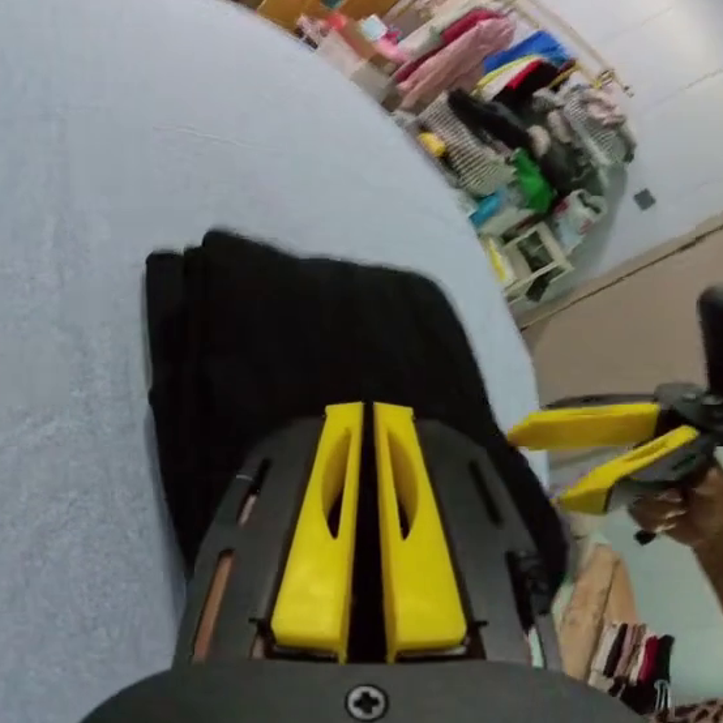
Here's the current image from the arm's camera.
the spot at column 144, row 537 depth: 0.4 ft
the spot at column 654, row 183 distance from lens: 4.5 ft
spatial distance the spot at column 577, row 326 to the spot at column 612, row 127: 3.3 ft
